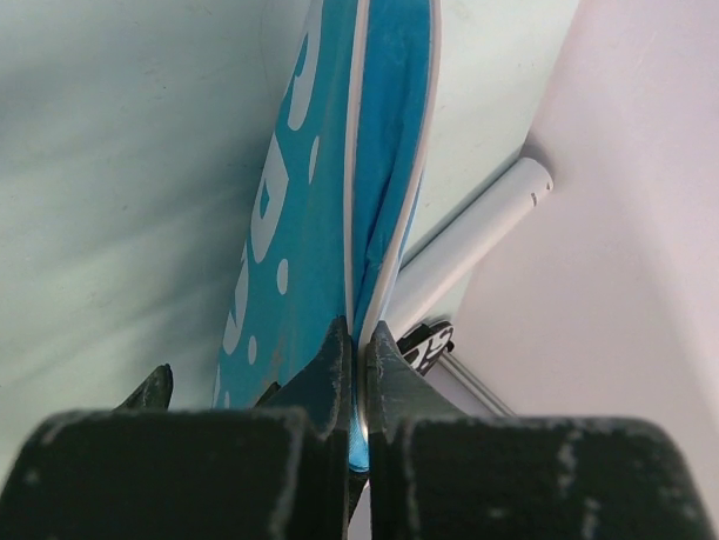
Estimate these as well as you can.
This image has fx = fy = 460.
Is the point at (8, 206) in front of the point at (400, 334), as seen from the camera?
=> Yes
Is the point at (679, 326) in front of the point at (403, 400), as seen from the camera?
=> No
Is the point at (361, 222) in front of the point at (223, 88), as seen from the camera?
=> Yes
Range to the point at (455, 358) in meters?
=> 1.123
Estimate the distance that separates the point at (8, 206) and the point at (400, 334). Measure in meters.
=> 0.454
What distance is there between the point at (223, 88) and the point at (455, 358) in meters?
=> 0.963
